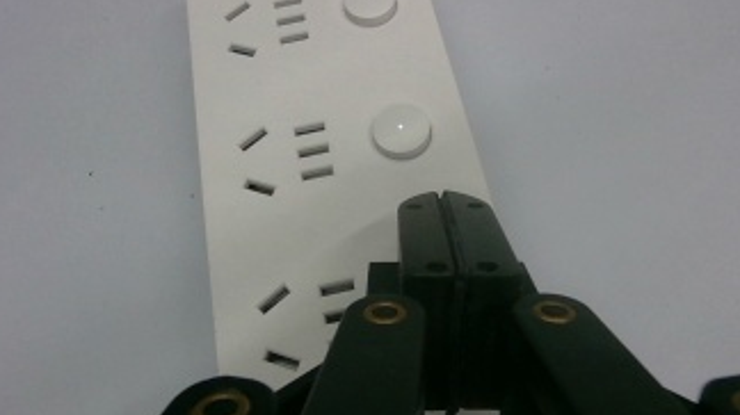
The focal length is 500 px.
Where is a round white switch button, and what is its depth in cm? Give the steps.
Position in the image: (400, 128)
Endpoints: (371, 132), (430, 132)
Size in the image = 430 − 371 = 59 px
Actual size ≈ 1.5 cm
Distance from the camera = focal length × actual size ÷ size in the image = 500 × 1.5 ÷ 59 = 12.7 cm
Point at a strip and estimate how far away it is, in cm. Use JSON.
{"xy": [298, 181], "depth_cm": 12.0}
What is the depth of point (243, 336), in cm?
10.9
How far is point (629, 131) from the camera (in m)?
0.157
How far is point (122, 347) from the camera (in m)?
0.140
